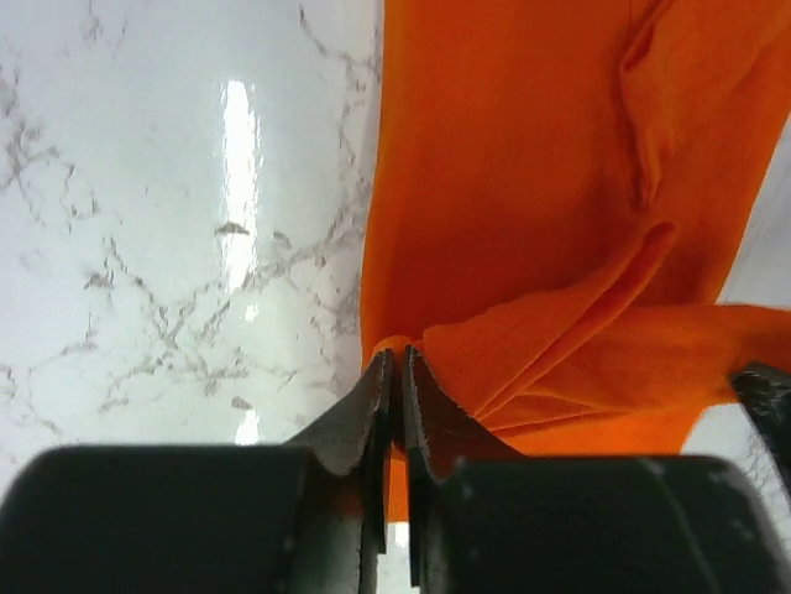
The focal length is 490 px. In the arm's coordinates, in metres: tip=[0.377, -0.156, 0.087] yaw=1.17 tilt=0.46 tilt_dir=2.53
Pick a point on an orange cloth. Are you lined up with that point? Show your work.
Orange cloth: pixel (575, 149)
Where the gripper would land: (384, 285)
Gap right in the image ≈ 0.074 m
Gap up in the image ≈ 0.053 m
Image right, in the arm's axes = (cos(yaw), sin(yaw)) = (cos(1.17), sin(1.17)) = (0.390, 0.921)
Image up, in the arm's axes = (-sin(yaw), cos(yaw)) = (-0.921, 0.390)
Move = gap right × image right + gap up × image up = 0.074 × (0.390, 0.921) + 0.053 × (-0.921, 0.390) = (-0.020, 0.089) m
New position = tip + move = (0.377, -0.156) + (-0.020, 0.089) = (0.357, -0.067) m
Length of the move = √((-0.020)² + 0.089²) = 0.091 m
Lined up (within 0.02 m)? 0.091 ≥ 0.02, so no
